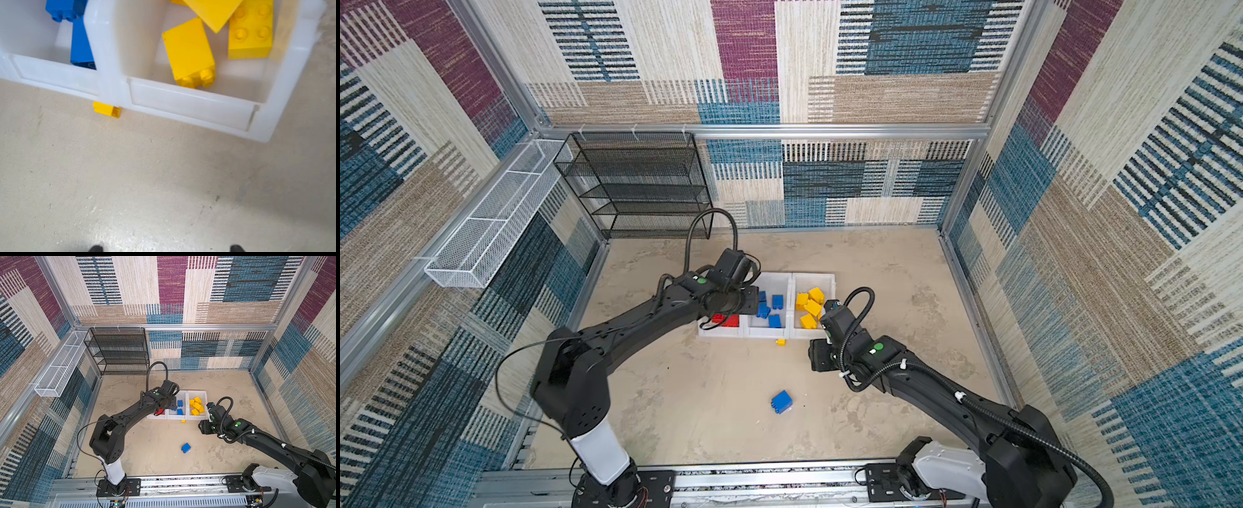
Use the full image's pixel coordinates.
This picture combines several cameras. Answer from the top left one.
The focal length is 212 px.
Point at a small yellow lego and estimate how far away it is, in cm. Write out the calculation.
Position in the image: (106, 109)
Edges: (93, 106), (120, 113)
Apparent size = sqrt((120 - 93)^2 + (113 - 106)^2) = 28 px
Actual size: about 2.5 cm
Distance from the camera = focal length * actual size / apparent size = 212 * 2.5 / 28 = 18.9 cm
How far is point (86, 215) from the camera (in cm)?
21.1
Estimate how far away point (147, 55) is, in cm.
18.6
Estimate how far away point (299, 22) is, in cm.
10.2
